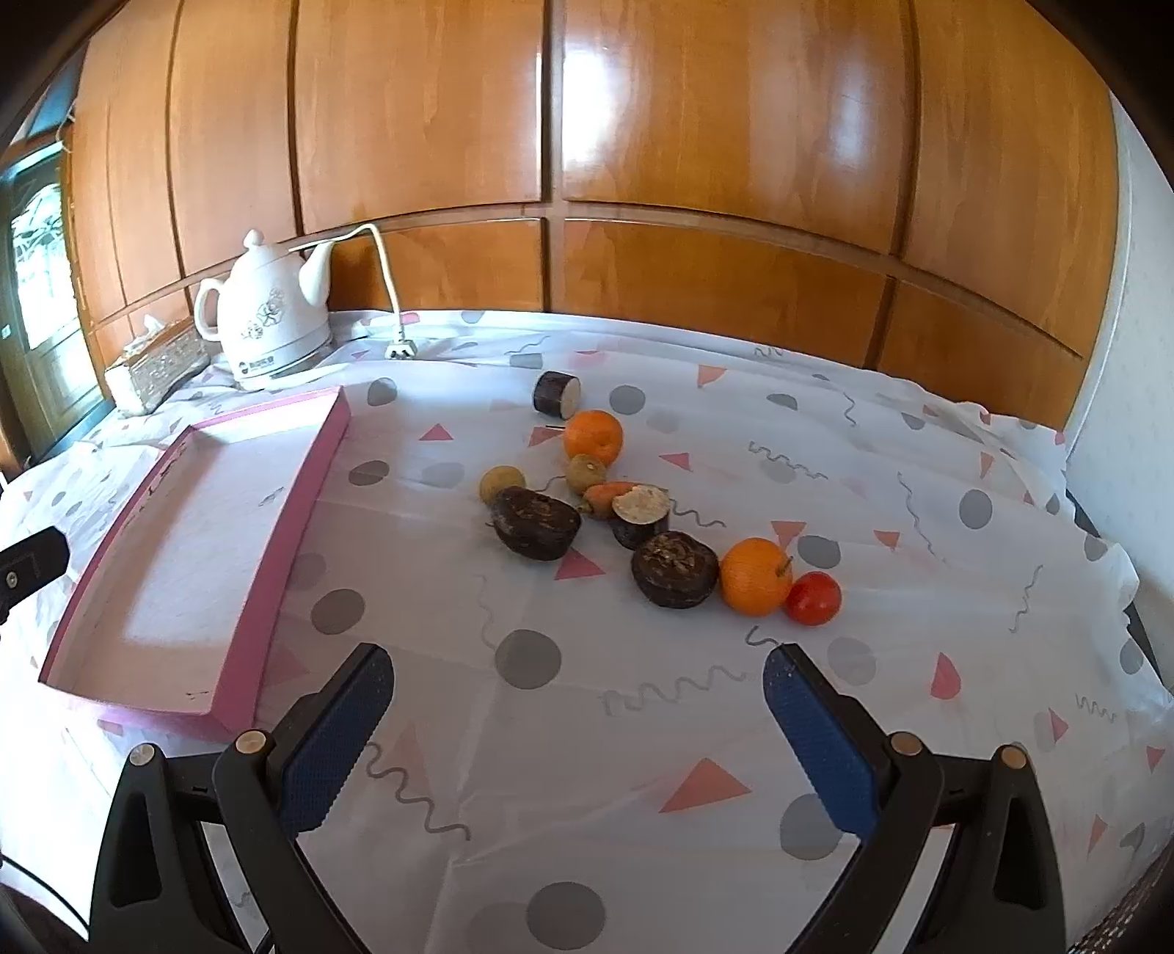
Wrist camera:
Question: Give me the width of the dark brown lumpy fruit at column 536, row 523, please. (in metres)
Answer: around 0.049 m

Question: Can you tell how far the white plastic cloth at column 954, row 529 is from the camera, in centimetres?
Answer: around 25.0 cm

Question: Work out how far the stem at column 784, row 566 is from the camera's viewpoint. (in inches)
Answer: around 7.8 in

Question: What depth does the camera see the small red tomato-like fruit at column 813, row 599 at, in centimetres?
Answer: around 19.8 cm

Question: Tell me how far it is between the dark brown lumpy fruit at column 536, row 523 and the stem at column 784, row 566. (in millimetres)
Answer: around 124 mm

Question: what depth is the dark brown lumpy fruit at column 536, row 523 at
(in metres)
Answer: around 0.225 m

